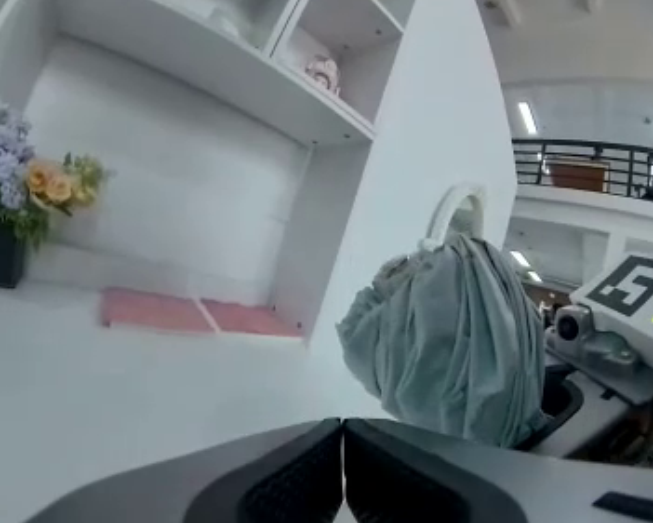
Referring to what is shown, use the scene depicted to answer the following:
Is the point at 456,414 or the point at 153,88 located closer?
the point at 456,414

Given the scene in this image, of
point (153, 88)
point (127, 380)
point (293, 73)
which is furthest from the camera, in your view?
point (153, 88)

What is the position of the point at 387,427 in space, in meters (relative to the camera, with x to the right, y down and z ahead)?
(0.022, 0.059, 0.090)

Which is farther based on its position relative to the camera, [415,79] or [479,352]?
[415,79]

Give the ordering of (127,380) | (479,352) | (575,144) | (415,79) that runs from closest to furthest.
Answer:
(479,352) → (127,380) → (415,79) → (575,144)

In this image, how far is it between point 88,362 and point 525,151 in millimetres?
5338

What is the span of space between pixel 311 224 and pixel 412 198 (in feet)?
2.00

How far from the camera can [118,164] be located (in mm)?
513

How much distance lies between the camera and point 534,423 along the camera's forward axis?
10.7cm

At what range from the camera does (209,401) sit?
311mm

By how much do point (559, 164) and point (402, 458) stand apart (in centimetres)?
506.9

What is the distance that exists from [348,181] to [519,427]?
24.05 inches

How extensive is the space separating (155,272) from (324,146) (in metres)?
0.54

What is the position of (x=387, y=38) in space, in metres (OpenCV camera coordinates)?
(0.156, -0.594, 0.635)

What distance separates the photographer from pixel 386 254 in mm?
1106

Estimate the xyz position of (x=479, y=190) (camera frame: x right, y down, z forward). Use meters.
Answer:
(0.817, -0.392, 1.390)

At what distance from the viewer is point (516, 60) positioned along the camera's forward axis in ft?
13.24

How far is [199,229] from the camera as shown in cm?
65.1

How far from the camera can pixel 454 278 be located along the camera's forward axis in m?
0.11

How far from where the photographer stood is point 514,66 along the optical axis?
4107 millimetres

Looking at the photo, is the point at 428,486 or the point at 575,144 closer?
the point at 428,486

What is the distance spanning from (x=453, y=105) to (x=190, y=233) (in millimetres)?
1324

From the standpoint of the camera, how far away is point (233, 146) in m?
0.67
